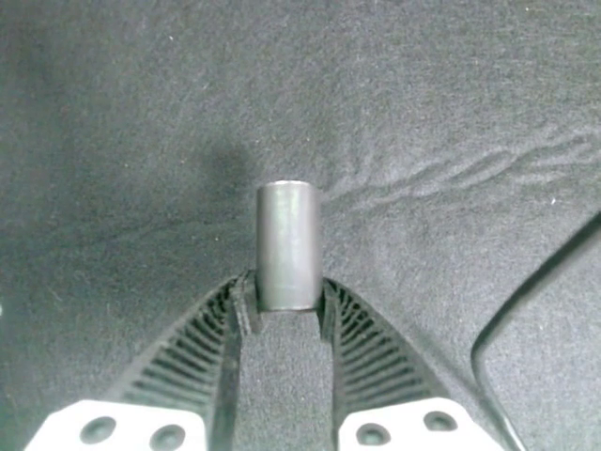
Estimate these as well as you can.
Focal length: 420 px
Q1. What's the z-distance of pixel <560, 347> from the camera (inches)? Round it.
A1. I'd estimate 6 in.

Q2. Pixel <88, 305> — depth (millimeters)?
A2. 161 mm.

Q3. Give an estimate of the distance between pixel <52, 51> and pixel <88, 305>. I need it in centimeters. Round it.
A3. Approximately 10 cm.

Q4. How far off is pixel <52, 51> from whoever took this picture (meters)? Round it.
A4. I'd estimate 0.16 m.

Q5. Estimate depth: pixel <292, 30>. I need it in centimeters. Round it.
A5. Its depth is about 16 cm.

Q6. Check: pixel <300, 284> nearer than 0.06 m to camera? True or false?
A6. false

